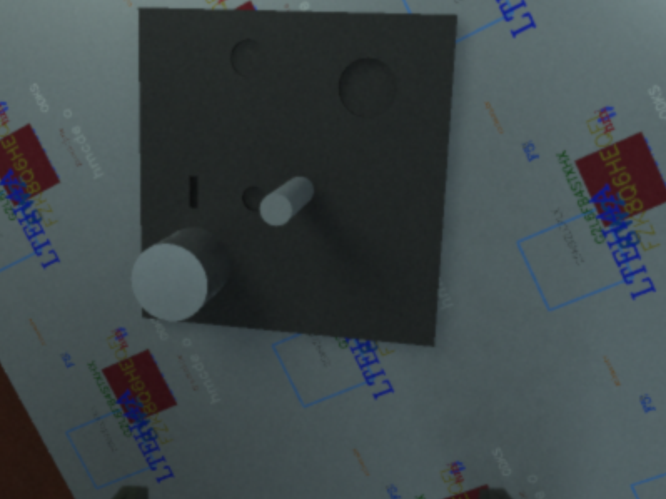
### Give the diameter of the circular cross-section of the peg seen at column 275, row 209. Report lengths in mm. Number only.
18

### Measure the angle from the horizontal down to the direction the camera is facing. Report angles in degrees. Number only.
73

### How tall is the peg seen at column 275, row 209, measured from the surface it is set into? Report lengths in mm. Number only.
66

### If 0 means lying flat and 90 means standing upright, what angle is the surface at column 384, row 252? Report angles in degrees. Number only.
0

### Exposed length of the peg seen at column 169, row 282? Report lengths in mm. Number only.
47

